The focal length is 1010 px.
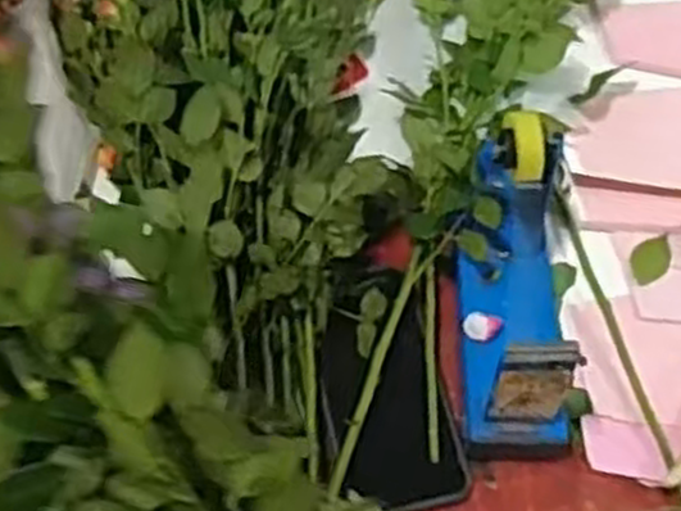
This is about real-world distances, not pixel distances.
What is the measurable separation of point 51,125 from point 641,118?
419 mm

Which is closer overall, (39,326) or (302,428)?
(39,326)

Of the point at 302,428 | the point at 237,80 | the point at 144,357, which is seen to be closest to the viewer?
the point at 144,357

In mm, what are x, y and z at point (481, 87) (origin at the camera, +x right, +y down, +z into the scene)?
(99, -117, 722)

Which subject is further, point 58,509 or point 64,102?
point 64,102

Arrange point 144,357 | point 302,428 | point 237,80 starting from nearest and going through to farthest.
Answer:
point 144,357 → point 302,428 → point 237,80

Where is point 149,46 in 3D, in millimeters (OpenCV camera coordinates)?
(-132, -143, 699)

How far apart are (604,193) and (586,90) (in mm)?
73

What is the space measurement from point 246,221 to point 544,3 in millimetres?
258

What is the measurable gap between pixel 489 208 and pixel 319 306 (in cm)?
12.4

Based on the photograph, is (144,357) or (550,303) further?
(550,303)

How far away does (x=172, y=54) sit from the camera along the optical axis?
0.703 m

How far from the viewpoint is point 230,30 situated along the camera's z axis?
2.321ft

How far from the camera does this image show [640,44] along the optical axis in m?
0.774

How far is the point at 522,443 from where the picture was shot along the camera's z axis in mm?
619

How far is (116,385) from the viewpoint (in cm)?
29.6

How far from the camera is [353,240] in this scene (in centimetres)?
66.8

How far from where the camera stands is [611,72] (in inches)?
28.97

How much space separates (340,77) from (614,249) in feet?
0.782

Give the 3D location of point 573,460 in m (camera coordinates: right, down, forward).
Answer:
(0.147, 0.129, 0.642)

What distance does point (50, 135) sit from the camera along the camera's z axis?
672mm

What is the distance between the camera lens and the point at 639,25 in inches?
30.86

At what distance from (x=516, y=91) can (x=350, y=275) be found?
179mm
